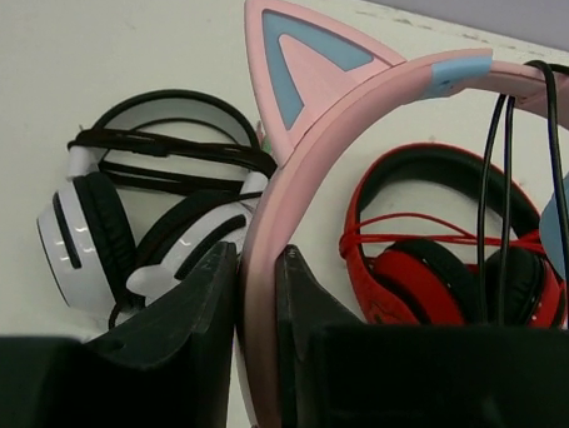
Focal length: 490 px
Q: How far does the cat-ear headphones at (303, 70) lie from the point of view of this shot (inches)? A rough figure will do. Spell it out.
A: Six inches.
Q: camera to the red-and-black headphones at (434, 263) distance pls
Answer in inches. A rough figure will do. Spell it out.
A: Thirteen inches.
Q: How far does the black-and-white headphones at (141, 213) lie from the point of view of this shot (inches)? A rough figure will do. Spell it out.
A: Sixteen inches.
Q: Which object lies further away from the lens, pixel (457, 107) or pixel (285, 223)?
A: Pixel (457, 107).
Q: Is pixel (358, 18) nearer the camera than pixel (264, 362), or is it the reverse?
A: Pixel (264, 362).
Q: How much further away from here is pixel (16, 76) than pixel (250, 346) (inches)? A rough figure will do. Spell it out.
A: Thirteen inches.
